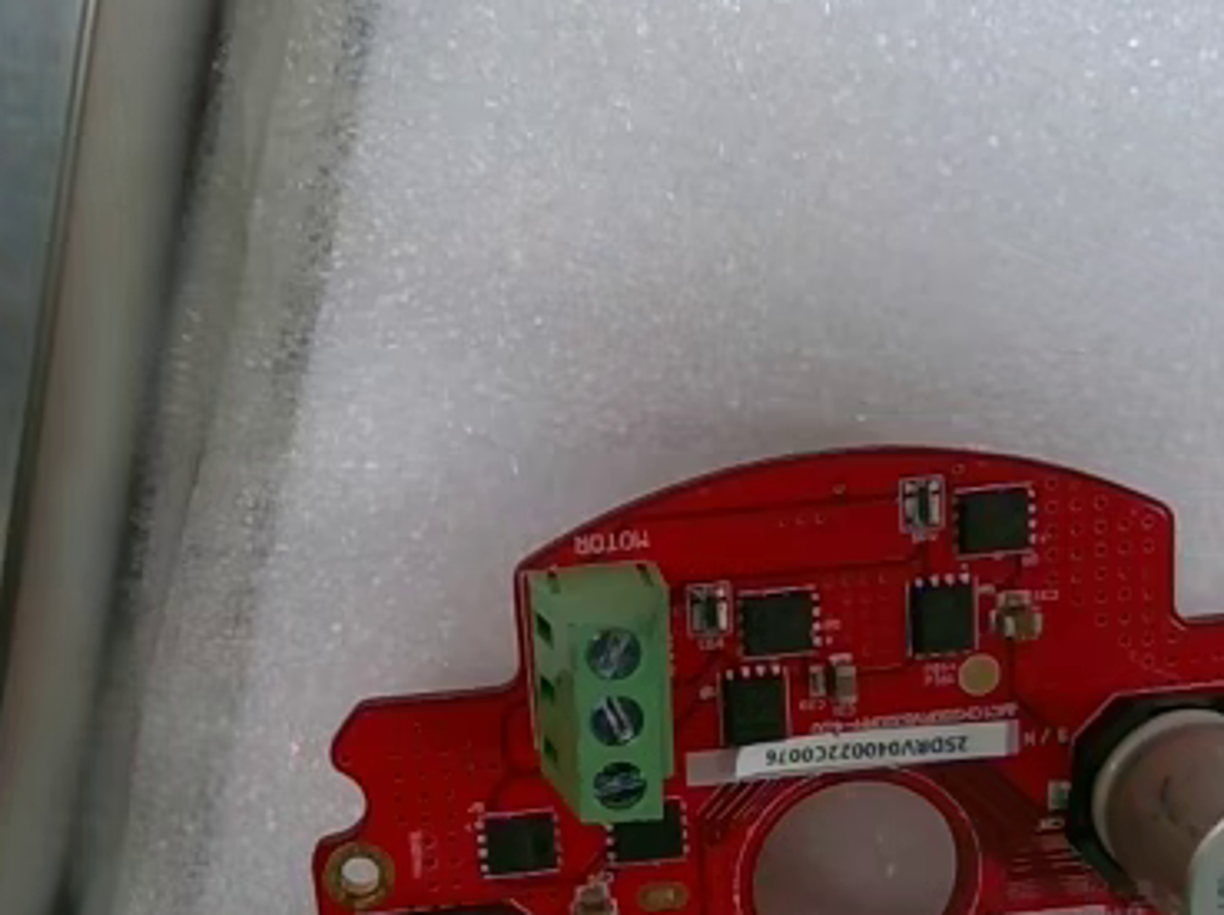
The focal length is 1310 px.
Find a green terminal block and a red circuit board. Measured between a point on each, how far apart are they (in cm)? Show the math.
Green terminal block: pixel (602, 658), depth ≈ 10.4 cm
Red circuit board: pixel (1089, 598), depth ≈ 11.5 cm
Difference in the image plane ≈ 4.5 cm
Depth difference = 11.5 - 10.4 = 1.1 cm
Total distance = sqrt(difference in the image plane^2 + depth difference^2) = sqrt(4.5^2 + 1.1^2) = 4.6 cm
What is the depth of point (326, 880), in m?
0.117
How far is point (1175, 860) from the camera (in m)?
0.104
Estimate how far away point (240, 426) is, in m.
0.118
